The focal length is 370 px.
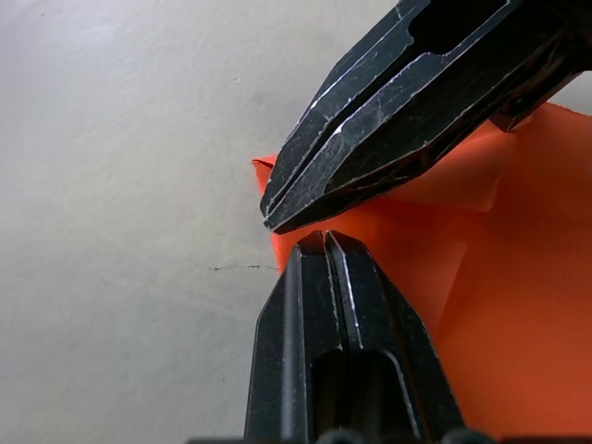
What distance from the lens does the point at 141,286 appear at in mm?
105

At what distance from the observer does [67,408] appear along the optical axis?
0.288 ft

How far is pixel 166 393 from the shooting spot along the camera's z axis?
0.089 meters

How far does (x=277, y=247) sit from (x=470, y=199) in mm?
58

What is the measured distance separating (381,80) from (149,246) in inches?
3.20

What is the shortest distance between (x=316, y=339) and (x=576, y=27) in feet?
0.260

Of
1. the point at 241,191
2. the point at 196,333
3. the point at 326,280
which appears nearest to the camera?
the point at 326,280

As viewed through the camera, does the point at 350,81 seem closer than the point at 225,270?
Yes

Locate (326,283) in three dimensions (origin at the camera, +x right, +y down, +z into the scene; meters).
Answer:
(0.006, 0.012, 0.071)

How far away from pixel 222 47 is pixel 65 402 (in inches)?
5.75

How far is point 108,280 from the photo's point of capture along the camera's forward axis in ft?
0.347

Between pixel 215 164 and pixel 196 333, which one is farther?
pixel 215 164

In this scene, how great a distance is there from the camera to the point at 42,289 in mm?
105

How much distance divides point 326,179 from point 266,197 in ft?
0.068

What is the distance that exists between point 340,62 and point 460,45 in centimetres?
2.8

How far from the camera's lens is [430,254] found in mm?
98

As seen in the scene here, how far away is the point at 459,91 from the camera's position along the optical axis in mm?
74

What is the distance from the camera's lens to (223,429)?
3.32 inches

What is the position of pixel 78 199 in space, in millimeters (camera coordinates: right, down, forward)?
(-74, -7, 121)

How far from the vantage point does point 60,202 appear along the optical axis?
12.1cm

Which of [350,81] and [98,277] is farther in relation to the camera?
[98,277]

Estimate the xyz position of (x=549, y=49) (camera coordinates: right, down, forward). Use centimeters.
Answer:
(5.2, -3.5, 7.4)

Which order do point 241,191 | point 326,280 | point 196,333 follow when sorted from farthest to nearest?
point 241,191 → point 196,333 → point 326,280
